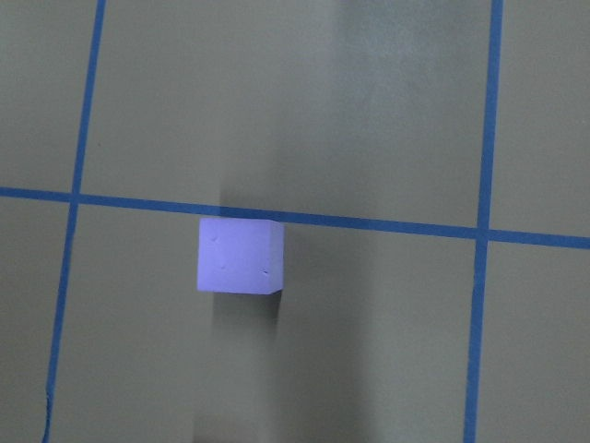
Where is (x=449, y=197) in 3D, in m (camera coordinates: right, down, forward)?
(0.155, -0.023, 0.428)

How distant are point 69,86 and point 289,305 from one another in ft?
1.164

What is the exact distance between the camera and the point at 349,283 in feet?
1.433

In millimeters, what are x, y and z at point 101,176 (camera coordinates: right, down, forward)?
(-218, -49, 480)

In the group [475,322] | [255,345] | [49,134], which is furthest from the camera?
[49,134]

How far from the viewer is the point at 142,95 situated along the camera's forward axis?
476 mm

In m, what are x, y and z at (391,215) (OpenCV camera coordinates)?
(0.098, -0.005, 0.435)

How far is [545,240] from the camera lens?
41.5 centimetres

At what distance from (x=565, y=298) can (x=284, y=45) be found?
1.257 feet

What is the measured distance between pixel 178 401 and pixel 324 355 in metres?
0.168

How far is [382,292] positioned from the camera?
431 mm

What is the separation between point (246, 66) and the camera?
0.465 m

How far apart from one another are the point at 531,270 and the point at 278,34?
14.01 inches

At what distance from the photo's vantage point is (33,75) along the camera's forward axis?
496 millimetres

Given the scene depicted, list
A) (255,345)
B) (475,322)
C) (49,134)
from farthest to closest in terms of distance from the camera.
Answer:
(49,134), (255,345), (475,322)

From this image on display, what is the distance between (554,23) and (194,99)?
14.94 inches

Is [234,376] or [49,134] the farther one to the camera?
[49,134]

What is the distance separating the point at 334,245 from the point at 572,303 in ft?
0.772

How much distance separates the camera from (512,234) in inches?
16.51

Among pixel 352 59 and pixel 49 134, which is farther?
pixel 49 134

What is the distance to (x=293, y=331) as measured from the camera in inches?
17.46

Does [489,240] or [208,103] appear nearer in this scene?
[489,240]

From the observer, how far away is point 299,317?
0.443 m
